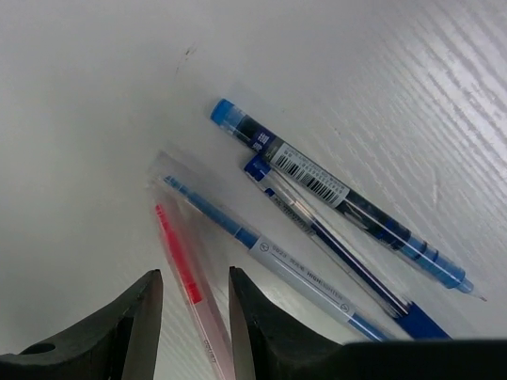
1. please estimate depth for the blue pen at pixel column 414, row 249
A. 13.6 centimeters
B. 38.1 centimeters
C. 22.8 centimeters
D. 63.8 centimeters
A
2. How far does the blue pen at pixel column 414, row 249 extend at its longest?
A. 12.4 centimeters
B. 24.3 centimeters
A
